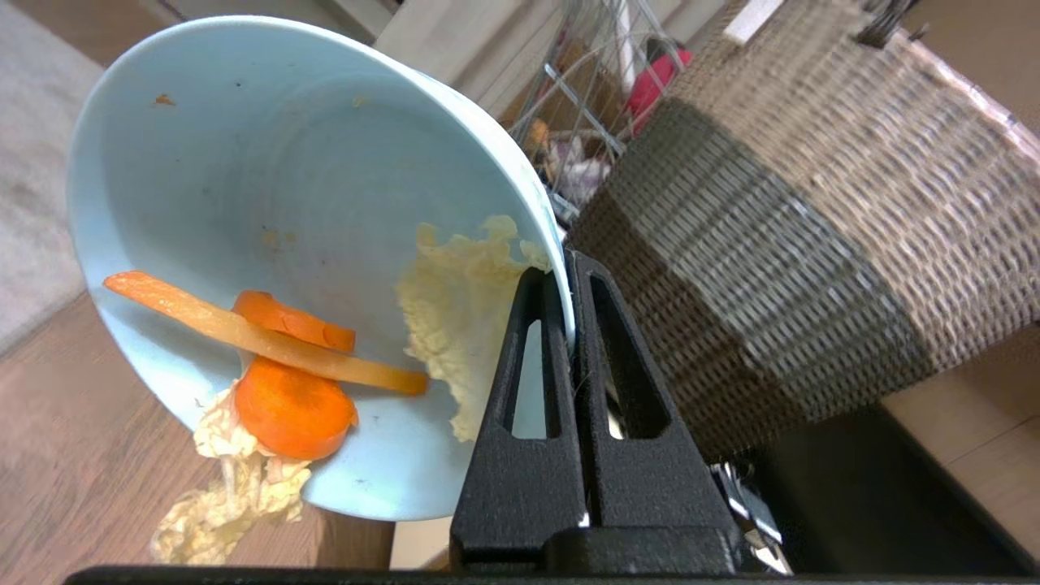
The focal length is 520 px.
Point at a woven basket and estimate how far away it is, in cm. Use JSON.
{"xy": [780, 244], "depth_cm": 47.0}
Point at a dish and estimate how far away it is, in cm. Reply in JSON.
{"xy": [268, 187], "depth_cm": 15.0}
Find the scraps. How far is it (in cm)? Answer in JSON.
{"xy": [288, 406], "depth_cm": 14.1}
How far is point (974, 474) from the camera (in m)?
0.645
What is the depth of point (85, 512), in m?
0.552
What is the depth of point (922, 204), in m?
0.430
